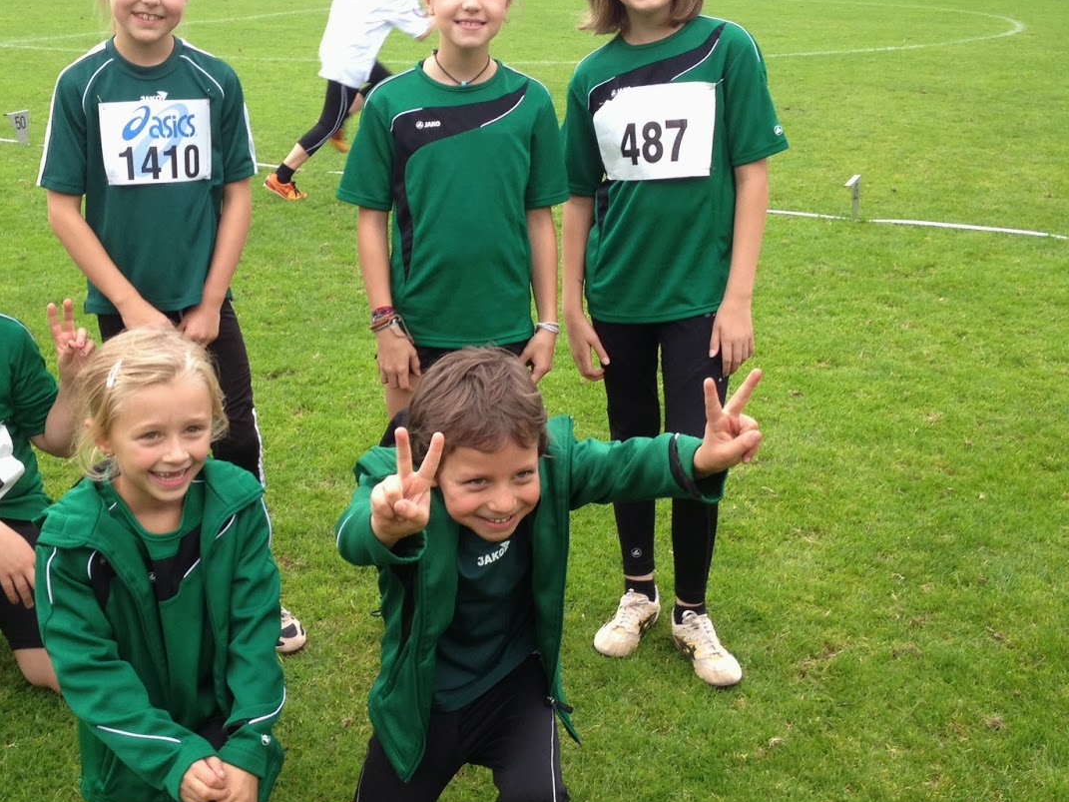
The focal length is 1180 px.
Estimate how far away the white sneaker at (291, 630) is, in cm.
384.5
